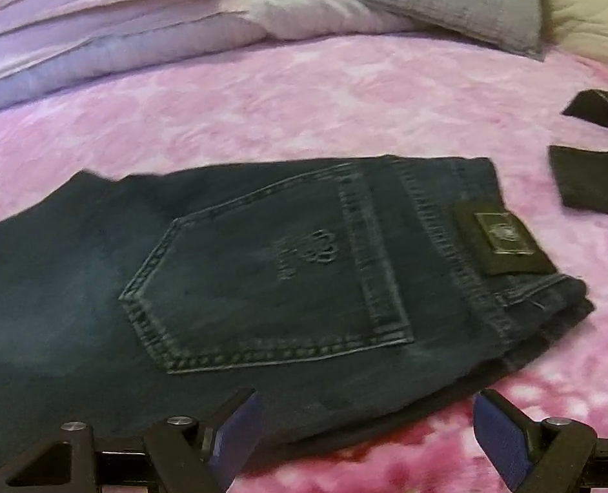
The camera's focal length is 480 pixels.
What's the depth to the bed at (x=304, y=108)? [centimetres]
58.3 cm
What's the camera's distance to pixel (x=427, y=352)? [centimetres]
24.1 cm
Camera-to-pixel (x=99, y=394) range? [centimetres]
23.2 cm
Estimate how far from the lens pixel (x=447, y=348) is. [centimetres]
24.2 cm
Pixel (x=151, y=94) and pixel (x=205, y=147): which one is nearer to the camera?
Pixel (x=205, y=147)
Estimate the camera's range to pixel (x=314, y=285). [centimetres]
28.7 cm
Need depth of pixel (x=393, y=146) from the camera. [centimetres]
48.8 cm
